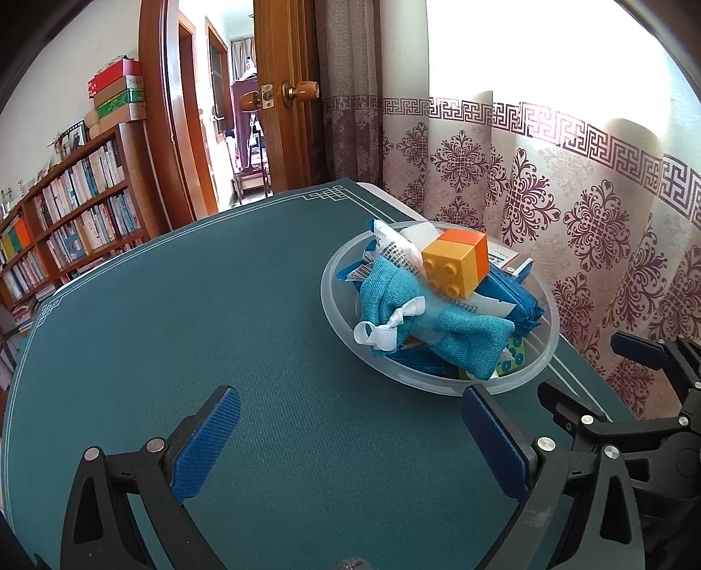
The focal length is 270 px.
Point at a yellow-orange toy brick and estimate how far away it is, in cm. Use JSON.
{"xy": [449, 262], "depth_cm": 15.8}
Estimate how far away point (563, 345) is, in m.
0.212
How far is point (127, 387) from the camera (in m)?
0.188
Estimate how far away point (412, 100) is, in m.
0.541
